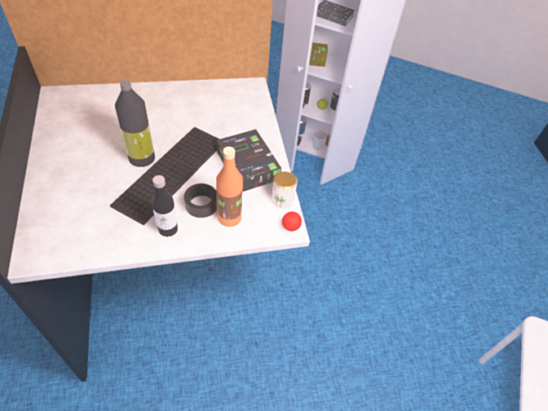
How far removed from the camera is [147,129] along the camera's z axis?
1479 mm

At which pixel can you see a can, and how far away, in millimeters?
(284, 189), 1429 millimeters

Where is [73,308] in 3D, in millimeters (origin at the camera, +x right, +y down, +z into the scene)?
(-801, 414, 1904)

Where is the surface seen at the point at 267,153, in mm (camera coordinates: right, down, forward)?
(-20, -176, 1572)

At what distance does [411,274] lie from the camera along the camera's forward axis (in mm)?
2397

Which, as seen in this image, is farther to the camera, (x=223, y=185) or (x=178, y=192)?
(x=178, y=192)

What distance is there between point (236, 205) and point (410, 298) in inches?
52.16

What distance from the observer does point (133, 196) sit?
1.479 m

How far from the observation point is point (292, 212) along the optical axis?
143.3 centimetres

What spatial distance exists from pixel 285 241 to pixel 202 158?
1.397 feet

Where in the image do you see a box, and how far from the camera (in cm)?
(251,158), 155.3 cm

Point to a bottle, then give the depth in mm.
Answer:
(134,126), 1437 mm

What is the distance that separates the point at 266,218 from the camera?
148.3 cm

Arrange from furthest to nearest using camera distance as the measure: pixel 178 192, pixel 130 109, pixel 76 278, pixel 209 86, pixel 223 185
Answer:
pixel 76 278 > pixel 209 86 > pixel 178 192 > pixel 130 109 > pixel 223 185

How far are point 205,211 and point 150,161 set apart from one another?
0.966 feet

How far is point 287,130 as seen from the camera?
8.656 feet

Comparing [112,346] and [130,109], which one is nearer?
[130,109]

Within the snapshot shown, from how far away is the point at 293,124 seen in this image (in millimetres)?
2528

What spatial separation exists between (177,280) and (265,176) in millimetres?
993

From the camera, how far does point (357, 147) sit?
2655 millimetres
